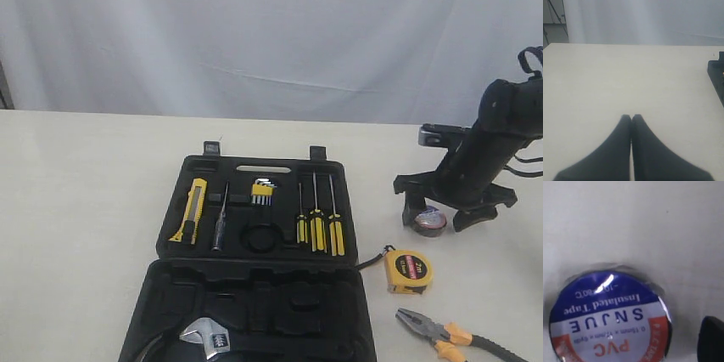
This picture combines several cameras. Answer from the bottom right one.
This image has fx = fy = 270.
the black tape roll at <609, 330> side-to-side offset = 0.3cm left.
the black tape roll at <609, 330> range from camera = 11.2cm.
